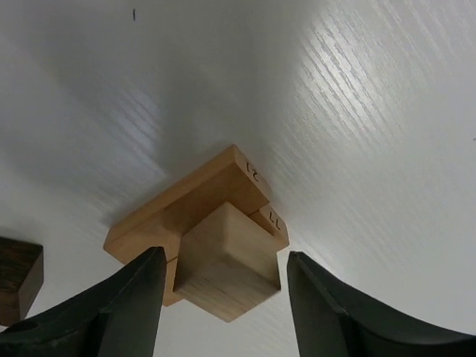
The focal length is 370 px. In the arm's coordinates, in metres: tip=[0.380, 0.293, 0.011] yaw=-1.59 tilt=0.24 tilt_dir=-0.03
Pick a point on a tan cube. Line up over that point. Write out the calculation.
Tan cube: at (228, 270)
Spot straight below the gripper: (222, 258)
Gap right in the image ≈ 0.002 m
Gap up in the image ≈ 0.008 m (measured parallel to the ground, though from here the point appears below the landing spot)
Image right, in the arm's axes = (cos(yaw), sin(yaw)) = (cos(-1.59), sin(-1.59)) = (-0.019, -1.000)
Image up, in the arm's axes = (-sin(yaw), cos(yaw)) = (1.000, -0.019)
Move = gap right · image right + gap up · image up = 0.002 · (-0.019, -1.000) + 0.008 · (1.000, -0.019) = (0.008, -0.002) m
New position = tip + move = (0.380, 0.293) + (0.008, -0.002) = (0.388, 0.291) m
Distance to move = √(0.008² + (-0.002)²) = 0.008 m
Lined up before moving (within 0.02 m)? 0.008 < 0.02, so yes
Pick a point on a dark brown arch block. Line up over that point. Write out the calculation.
Dark brown arch block: at (2, 265)
Spot straight below the gripper: (222, 258)
Gap right in the image ≈ -0.102 m
Gap up in the image ≈ -0.018 m
Image right, in the arm's axes = (cos(yaw), sin(yaw)) = (cos(-1.59), sin(-1.59)) = (-0.019, -1.000)
Image up, in the arm's axes = (-sin(yaw), cos(yaw)) = (1.000, -0.019)
Move = gap right · image right + gap up · image up = -0.102 · (-0.019, -1.000) + (-0.018) · (1.000, -0.019) = (-0.016, 0.102) m
New position = tip + move = (0.380, 0.293) + (-0.016, 0.102) = (0.364, 0.395) m
Distance to move = √((-0.016)² + 0.102²) = 0.103 m
Lined up before moving (within 0.02 m)? 0.103 ≥ 0.02, so no
